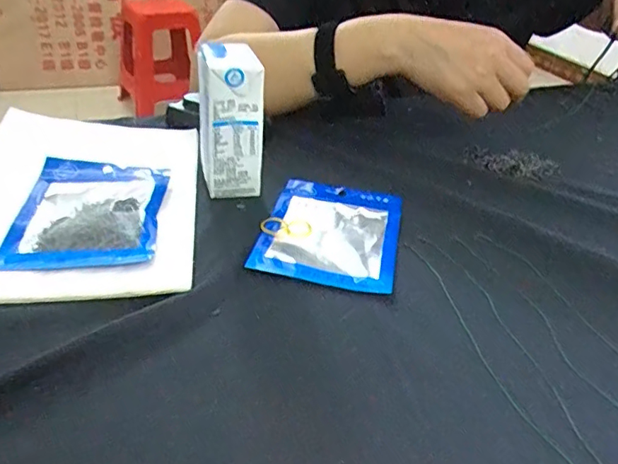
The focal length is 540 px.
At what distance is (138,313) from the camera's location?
0.992 feet

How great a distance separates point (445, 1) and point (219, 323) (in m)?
0.596

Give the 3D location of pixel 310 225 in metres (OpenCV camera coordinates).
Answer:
(0.001, -0.005, 0.408)

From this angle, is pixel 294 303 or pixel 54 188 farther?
pixel 54 188

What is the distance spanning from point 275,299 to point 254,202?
0.371 ft

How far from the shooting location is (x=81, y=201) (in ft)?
1.272

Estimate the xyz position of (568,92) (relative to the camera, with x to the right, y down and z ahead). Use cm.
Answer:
(35.4, -19.1, 73.6)

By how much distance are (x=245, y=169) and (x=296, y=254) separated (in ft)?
0.287

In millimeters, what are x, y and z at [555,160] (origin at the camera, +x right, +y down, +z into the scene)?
(250, -72, 545)

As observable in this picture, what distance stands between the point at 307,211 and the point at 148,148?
0.221 meters

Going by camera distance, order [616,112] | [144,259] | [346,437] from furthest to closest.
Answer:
[616,112], [144,259], [346,437]

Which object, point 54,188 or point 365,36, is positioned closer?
point 54,188

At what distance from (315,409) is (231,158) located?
7.70 inches

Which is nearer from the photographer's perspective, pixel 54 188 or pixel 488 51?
pixel 54 188

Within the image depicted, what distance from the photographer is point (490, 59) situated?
1.572 ft

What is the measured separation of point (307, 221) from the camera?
1.347 ft

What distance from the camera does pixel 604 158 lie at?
1.815 ft

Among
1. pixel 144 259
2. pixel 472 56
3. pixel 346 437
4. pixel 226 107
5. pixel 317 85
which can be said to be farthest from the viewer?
pixel 317 85

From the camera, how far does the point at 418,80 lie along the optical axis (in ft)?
1.639

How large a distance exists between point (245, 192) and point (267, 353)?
6.00 inches

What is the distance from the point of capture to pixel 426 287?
1.141 ft

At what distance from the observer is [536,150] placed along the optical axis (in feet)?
1.840

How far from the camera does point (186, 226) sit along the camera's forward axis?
38.6 cm
